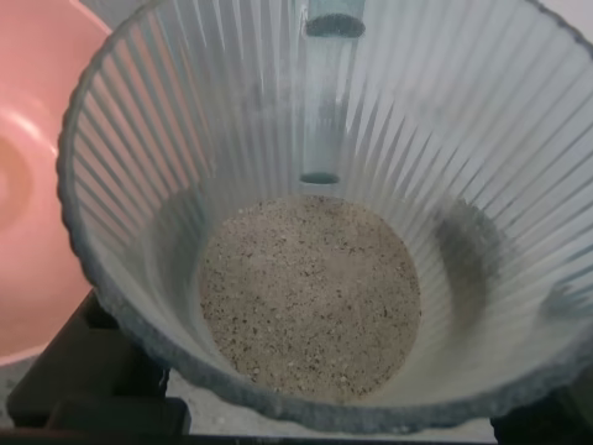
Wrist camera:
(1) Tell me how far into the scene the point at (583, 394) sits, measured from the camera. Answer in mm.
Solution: Roughly 72 mm.
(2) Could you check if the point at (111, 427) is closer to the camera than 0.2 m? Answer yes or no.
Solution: Yes.
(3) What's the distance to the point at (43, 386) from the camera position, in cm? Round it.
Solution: Roughly 7 cm.
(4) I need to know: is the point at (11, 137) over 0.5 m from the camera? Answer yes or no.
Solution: No.
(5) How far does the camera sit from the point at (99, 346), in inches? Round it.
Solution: Roughly 3 in.
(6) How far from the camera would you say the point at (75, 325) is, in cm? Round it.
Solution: Roughly 8 cm.
